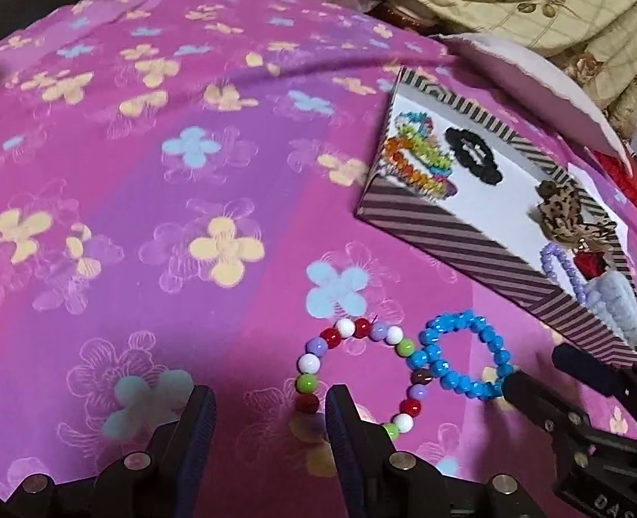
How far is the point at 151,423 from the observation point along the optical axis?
12.1 cm

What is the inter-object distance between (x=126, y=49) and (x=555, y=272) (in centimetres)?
48.6

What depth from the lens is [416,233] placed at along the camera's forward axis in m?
0.22

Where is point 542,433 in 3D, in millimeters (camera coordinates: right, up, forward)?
(156, -108, 179)

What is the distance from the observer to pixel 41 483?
5.0 centimetres

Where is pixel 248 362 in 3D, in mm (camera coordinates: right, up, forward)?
(-31, -46, 150)

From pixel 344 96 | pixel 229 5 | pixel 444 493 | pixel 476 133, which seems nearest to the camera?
pixel 444 493

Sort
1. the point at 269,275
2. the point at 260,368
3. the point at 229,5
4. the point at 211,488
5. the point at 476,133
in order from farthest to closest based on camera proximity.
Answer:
the point at 229,5
the point at 476,133
the point at 269,275
the point at 260,368
the point at 211,488

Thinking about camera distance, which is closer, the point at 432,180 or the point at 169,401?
the point at 169,401

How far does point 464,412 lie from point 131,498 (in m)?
0.17

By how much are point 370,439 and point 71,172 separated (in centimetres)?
22.1

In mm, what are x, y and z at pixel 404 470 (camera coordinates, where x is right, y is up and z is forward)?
(22, -49, 70)

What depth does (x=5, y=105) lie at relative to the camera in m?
0.20

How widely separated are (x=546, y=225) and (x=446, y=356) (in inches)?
8.94

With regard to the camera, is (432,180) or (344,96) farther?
(344,96)

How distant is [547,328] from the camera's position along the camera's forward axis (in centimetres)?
23.3

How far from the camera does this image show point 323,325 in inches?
6.81

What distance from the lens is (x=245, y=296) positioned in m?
0.17

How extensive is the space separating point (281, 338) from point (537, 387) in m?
0.13

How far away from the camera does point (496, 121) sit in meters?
0.34

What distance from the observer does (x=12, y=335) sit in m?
0.12

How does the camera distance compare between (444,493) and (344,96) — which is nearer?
(444,493)

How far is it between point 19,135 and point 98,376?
20.5 cm
